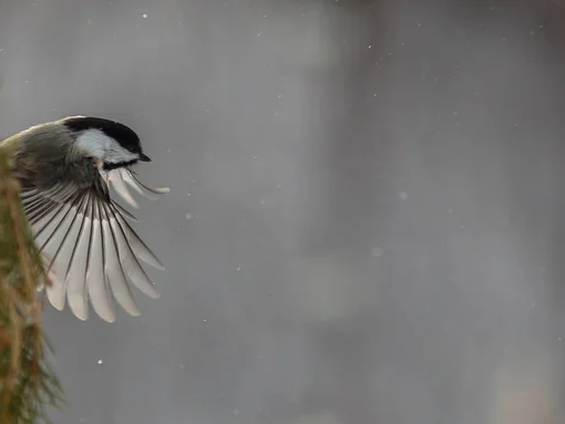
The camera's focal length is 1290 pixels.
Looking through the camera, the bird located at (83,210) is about 42.8 centimeters away.
